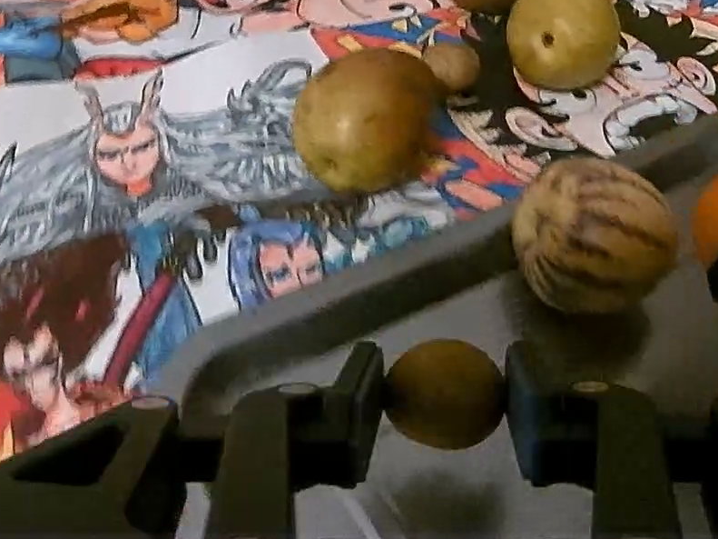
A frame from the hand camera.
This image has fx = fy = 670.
**Does the striped tan fruit at (594, 234) come after or before the image centre in a right-to-left scan?**
Before.

**Cutting a strip off one side of this photo to lose the small brown fruit at (444, 392) but keep the striped tan fruit at (594, 234), which side should I cut, right or left?**
Left.

